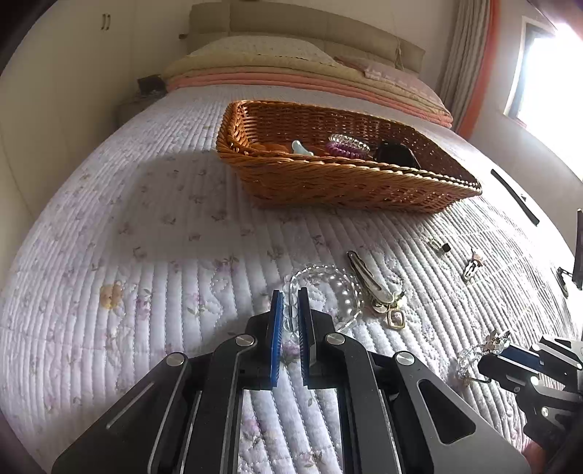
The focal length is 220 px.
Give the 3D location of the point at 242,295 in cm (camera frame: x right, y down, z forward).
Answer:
(-3.0, 3.3, 13.4)

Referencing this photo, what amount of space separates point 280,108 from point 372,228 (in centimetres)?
19.2

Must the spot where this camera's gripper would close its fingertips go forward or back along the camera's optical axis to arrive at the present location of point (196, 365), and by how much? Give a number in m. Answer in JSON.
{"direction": "back", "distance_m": 0.063}

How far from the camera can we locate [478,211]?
279 mm

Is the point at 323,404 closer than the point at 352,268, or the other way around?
the point at 323,404

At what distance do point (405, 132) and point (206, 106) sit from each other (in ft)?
1.47

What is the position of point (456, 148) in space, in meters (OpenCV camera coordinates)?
(0.647, -0.365, 0.650)

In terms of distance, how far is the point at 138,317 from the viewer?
0.11 meters

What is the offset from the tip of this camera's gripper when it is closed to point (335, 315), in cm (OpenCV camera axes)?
(2.8, 1.1, 0.2)

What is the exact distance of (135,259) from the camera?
0.14 m

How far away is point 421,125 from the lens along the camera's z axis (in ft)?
2.59

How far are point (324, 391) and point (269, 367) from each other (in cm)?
5.2

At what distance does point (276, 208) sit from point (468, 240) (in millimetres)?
237

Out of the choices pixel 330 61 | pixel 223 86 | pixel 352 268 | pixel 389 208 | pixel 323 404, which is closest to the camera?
pixel 323 404

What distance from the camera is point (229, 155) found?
131mm

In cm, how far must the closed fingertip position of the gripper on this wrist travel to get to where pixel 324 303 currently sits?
2.3

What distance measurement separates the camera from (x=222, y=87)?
2.316 ft

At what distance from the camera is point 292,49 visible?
2.590ft

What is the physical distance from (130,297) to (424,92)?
5.340 feet

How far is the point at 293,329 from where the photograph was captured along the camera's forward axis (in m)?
0.12

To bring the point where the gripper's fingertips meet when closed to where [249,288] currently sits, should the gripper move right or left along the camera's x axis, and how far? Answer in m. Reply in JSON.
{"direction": "left", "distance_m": 0.026}

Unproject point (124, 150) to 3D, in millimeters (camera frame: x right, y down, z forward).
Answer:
(-263, -144, 260)

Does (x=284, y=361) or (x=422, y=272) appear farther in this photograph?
(x=422, y=272)

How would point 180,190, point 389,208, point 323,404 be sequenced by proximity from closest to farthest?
1. point 323,404
2. point 180,190
3. point 389,208

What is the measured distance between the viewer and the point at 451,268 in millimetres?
174

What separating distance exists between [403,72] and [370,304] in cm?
157.6
